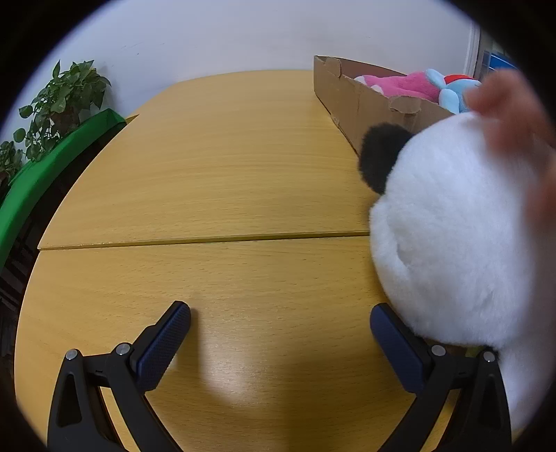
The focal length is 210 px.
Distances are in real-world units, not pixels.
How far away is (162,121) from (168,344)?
331 millimetres

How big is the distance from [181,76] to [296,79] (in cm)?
35.2

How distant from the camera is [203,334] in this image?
0.102m

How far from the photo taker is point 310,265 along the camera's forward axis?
12.7cm

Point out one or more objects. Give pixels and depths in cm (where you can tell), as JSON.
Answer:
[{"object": "light blue plush toy", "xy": [452, 94]}, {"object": "pink plush toy", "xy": [403, 85]}, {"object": "black ear", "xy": [383, 155]}, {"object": "light wooden table", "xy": [226, 174], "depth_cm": 17.6}]

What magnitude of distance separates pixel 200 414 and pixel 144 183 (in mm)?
197

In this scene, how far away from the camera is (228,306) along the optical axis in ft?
0.368

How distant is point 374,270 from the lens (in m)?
0.125

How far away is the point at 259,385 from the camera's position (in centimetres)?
8.7

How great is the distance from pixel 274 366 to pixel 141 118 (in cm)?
43.9

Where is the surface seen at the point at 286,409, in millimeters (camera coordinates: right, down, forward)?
(4, 82, 80)

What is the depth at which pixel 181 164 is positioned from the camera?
0.188 metres

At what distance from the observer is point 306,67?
459 millimetres

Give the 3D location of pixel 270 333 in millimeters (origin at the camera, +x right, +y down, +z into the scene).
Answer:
(-4, 49, 104)

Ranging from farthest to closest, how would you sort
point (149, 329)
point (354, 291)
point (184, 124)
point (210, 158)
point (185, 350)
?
point (184, 124) → point (210, 158) → point (354, 291) → point (185, 350) → point (149, 329)

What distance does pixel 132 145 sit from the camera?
22.7 cm

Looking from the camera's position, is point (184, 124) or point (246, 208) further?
point (184, 124)

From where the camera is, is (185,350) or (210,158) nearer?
(185,350)
